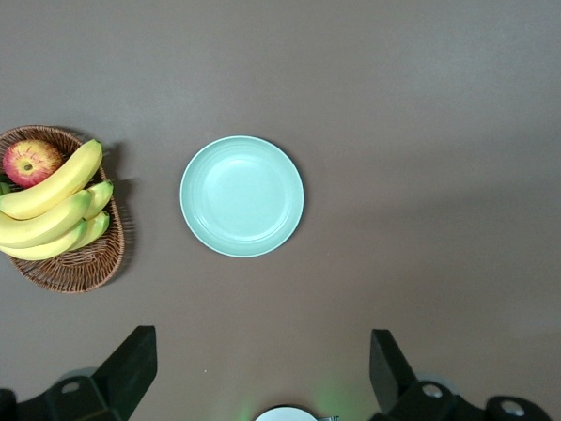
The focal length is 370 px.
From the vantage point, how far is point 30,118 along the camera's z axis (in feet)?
1.918

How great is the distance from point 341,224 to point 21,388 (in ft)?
2.242

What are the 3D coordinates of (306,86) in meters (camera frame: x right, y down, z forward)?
(0.041, -0.193, 0.569)

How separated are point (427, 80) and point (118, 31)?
0.480 meters

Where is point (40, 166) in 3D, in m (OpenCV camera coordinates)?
(-0.351, -0.064, 0.535)

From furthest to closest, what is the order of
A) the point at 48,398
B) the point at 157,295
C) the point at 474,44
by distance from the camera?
the point at 157,295 > the point at 474,44 > the point at 48,398

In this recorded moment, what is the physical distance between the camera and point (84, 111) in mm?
581

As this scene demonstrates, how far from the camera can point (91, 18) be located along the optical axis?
550 mm

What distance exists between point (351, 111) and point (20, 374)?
0.775 meters

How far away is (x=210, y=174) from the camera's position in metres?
0.596

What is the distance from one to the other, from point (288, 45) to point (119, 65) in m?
0.263

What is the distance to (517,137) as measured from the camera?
1.911 ft

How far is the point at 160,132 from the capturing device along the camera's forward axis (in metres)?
0.587

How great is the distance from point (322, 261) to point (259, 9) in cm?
41.3

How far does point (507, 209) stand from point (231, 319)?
518 millimetres

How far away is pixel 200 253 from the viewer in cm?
63.2

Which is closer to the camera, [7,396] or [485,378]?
[7,396]

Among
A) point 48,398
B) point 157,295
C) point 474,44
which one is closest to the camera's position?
point 48,398

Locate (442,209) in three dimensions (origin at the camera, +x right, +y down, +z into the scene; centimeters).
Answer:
(27.3, -0.2, 60.9)

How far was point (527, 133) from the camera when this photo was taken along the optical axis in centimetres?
58.1

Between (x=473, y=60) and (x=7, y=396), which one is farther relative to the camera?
(x=473, y=60)

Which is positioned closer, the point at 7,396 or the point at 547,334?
the point at 7,396

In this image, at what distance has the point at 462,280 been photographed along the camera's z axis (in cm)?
63.6
